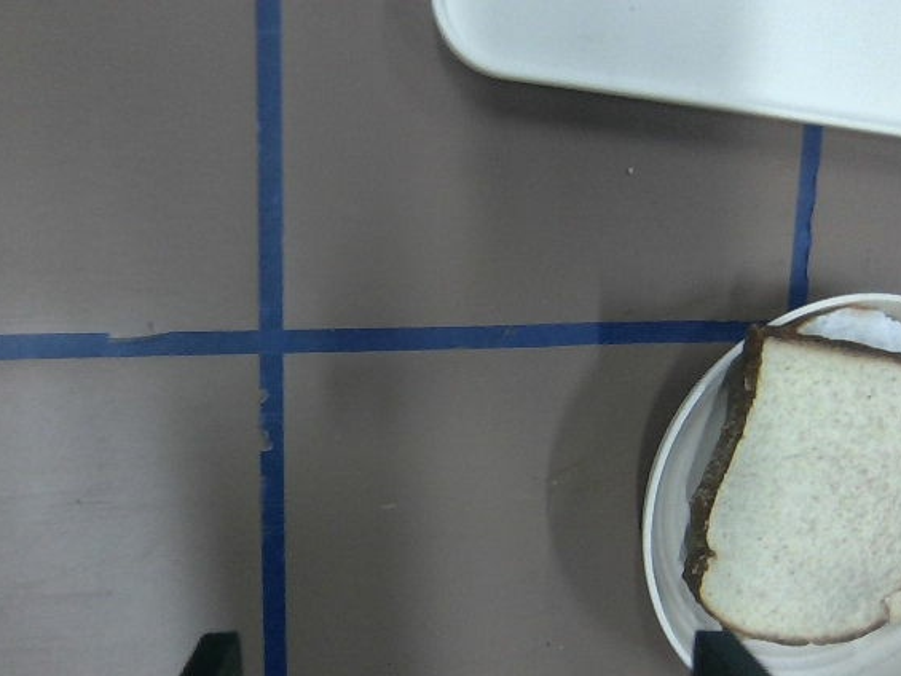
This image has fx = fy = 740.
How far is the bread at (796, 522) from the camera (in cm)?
33.7
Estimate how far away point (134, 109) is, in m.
0.27
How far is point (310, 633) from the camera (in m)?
0.32
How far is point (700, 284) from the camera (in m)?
0.32
